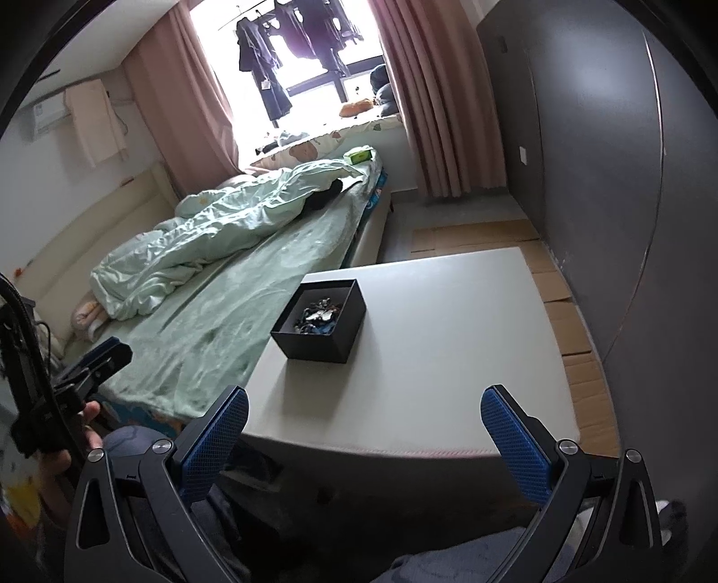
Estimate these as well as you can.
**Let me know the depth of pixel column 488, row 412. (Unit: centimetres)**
Approximately 9.6 centimetres.

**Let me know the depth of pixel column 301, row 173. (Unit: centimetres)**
Approximately 90.3 centimetres.

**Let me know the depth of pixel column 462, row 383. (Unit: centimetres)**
Approximately 28.6 centimetres.

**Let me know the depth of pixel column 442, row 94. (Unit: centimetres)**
Approximately 115.1 centimetres.

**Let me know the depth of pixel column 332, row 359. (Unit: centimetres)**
Approximately 36.3 centimetres.

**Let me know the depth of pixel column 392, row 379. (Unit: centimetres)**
Approximately 32.1 centimetres.

